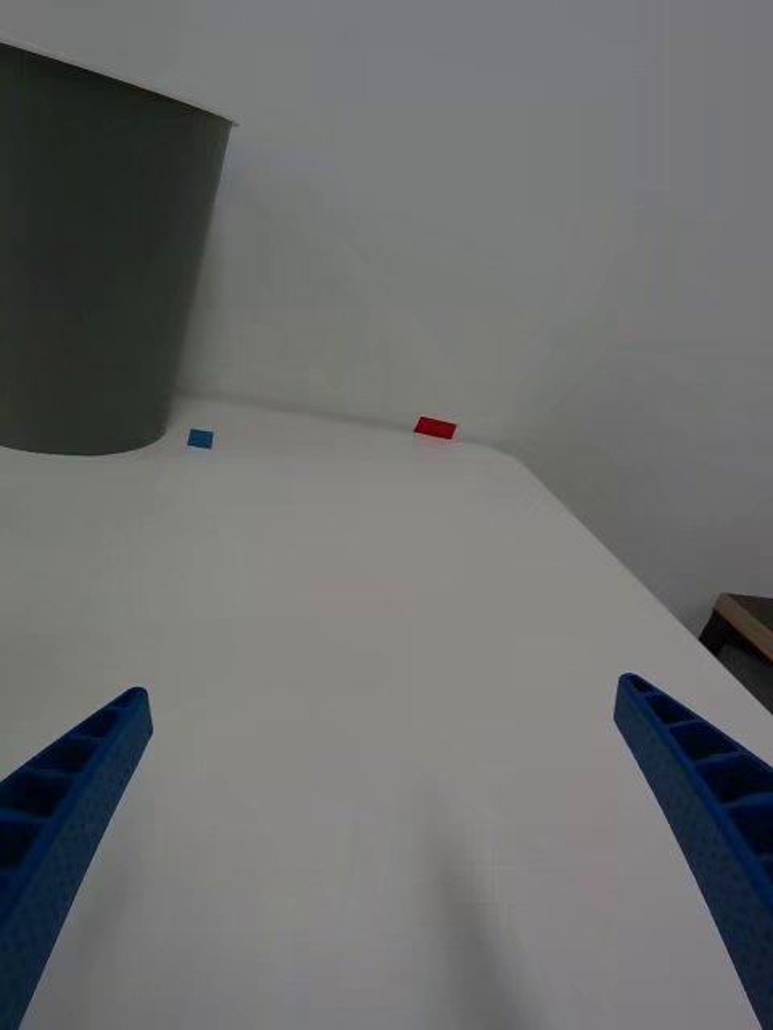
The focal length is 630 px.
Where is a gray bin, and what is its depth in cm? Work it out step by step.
Position in the image: (105, 216)
Endpoints: (115, 79), (115, 451)
Apparent size = 451 - 79 = 372 px
Real size ~ 22.6 cm
Depth = focal length * real size / apparent size = 630 * 22.6 / 372 = 38.3 cm
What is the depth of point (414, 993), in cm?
18.6
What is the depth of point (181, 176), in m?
0.378
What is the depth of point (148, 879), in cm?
19.6
